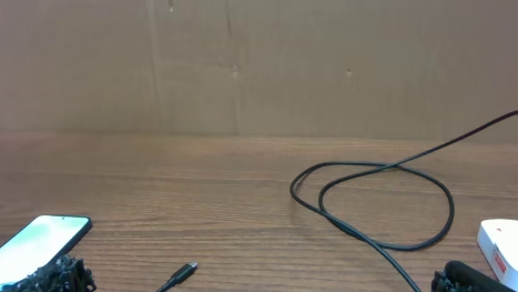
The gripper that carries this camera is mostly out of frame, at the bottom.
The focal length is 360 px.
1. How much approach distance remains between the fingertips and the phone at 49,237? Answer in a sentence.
Measured along the approach axis, the fingertips are short of the phone at 49,237 by 25.3 cm.
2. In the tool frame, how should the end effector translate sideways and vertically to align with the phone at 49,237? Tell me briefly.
Shift 24.9 cm to the left and 19.1 cm down.
